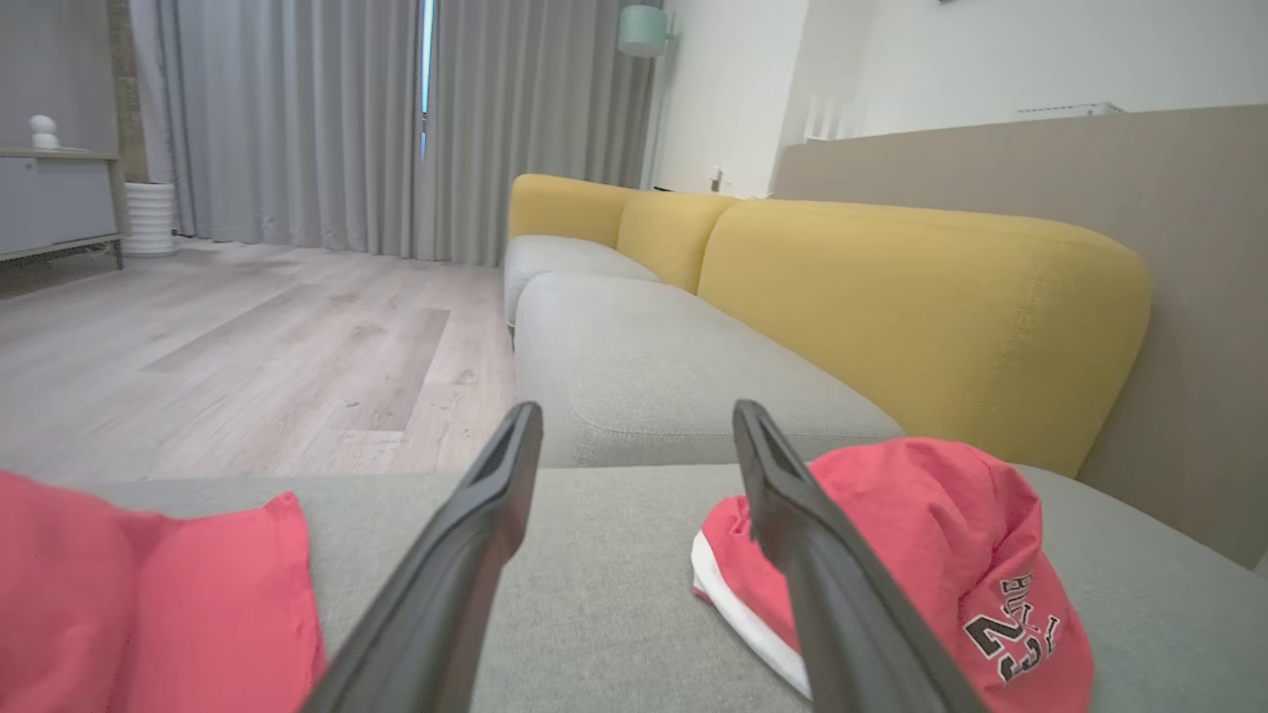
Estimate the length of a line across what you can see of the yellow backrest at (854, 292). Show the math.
True size ~ 111.7 cm
Edge pixels: (705, 251), (1130, 368)
Size in pixels = sqrt((1130 - 705)**2 + (368 - 251)**2) = 441 px
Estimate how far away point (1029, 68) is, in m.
1.202
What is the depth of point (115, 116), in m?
2.114
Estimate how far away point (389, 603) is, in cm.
6.2
